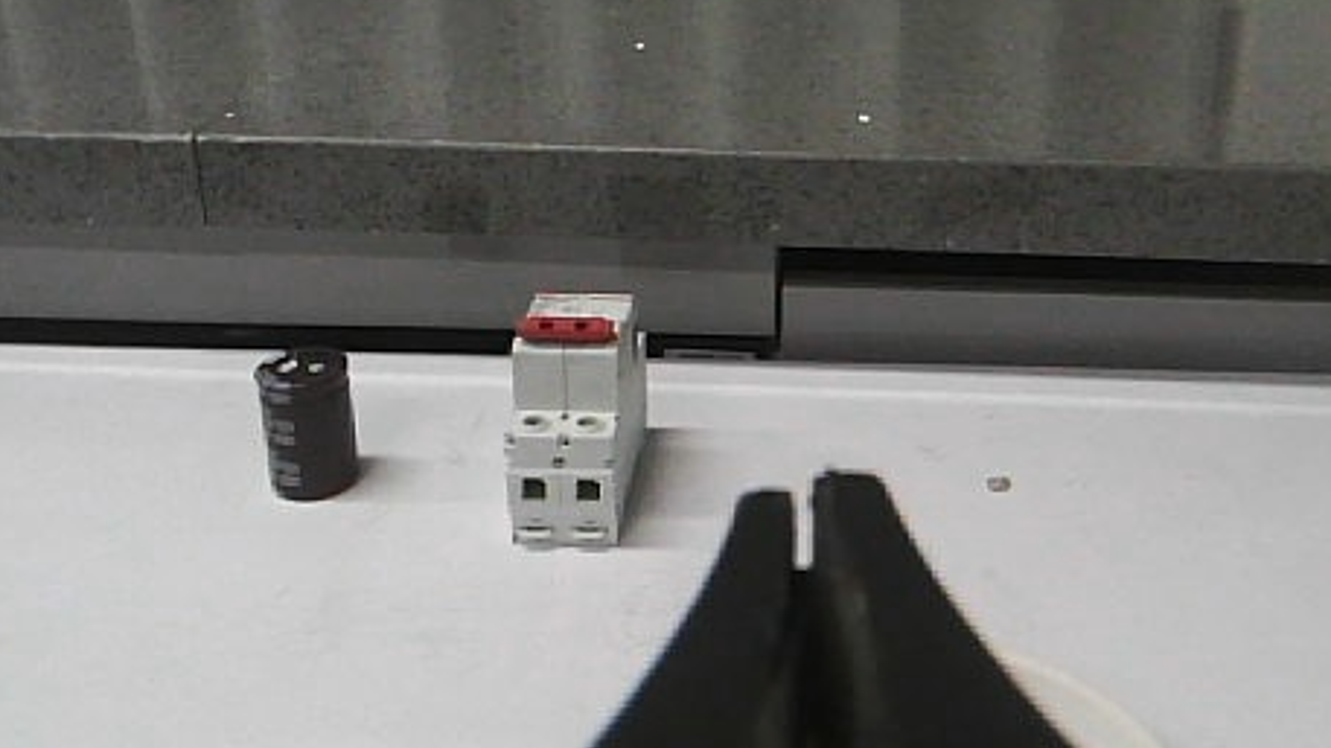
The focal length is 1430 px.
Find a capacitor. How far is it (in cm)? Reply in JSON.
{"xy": [304, 394], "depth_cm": 48.3}
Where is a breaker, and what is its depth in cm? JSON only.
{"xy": [578, 365], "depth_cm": 46.7}
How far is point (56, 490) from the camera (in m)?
0.503
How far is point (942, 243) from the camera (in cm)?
56.4
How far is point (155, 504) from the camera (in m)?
0.496
